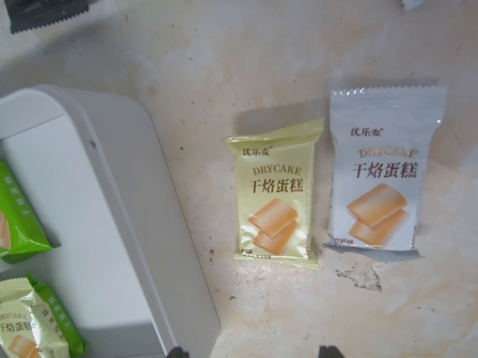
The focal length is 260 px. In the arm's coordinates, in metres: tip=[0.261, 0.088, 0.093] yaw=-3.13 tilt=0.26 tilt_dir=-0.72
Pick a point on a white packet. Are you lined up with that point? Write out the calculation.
White packet: pixel (385, 123)
Spot straight below the gripper: (278, 255)
Offset right in the image ≈ 0.052 m
Offset up in the image ≈ 0.073 m
Image right, in the arm's axes = (cos(yaw), sin(yaw)) = (cos(-3.13), sin(-3.13)) = (-1.000, -0.012)
Image up, in the arm's axes = (-sin(yaw), cos(yaw)) = (0.012, -1.000)
Move = offset right · image right + offset up · image up = 0.052 · (-1.000, -0.012) + 0.073 · (0.012, -1.000) = (-0.051, -0.074) m
Target = tip + move = (0.261, 0.088) + (-0.051, -0.074) = (0.210, 0.014) m
Distance to move = √((-0.051)² + (-0.074)²) = 0.090 m
Lined up (within 0.02 m)? 0.090 ≥ 0.02, so no
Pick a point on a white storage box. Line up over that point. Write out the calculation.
White storage box: pixel (99, 279)
Spot straight below the gripper: (278, 255)
Offset right in the image ≈ -0.140 m
Offset up in the image ≈ -0.037 m
Image right, in the arm's axes = (cos(yaw), sin(yaw)) = (cos(-3.13), sin(-3.13)) = (-1.000, -0.012)
Image up, in the arm's axes = (-sin(yaw), cos(yaw)) = (0.012, -1.000)
Move = offset right · image right + offset up · image up = -0.140 · (-1.000, -0.012) + (-0.037) · (0.012, -1.000) = (0.140, 0.039) m
Target = tip + move = (0.261, 0.088) + (0.140, 0.039) = (0.401, 0.127) m
Distance to move = √(0.140² + 0.039²) = 0.145 m
Lined up already (within 0.02 m)? 0.145 ≥ 0.02, so no
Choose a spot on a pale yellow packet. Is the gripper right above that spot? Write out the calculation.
Pale yellow packet: pixel (19, 316)
Spot straight below the gripper: (278, 255)
Offset right in the image ≈ -0.185 m
Offset up in the image ≈ -0.054 m
Image right, in the arm's axes = (cos(yaw), sin(yaw)) = (cos(-3.13), sin(-3.13)) = (-1.000, -0.012)
Image up, in the arm's axes = (-sin(yaw), cos(yaw)) = (0.012, -1.000)
Move = offset right · image right + offset up · image up = -0.185 · (-1.000, -0.012) + (-0.054) · (0.012, -1.000) = (0.184, 0.056) m
Target = tip + move = (0.261, 0.088) + (0.184, 0.056) = (0.445, 0.144) m
Distance to move = √(0.184² + 0.056²) = 0.192 m
Lined up (within 0.02 m)? 0.192 ≥ 0.02, so no
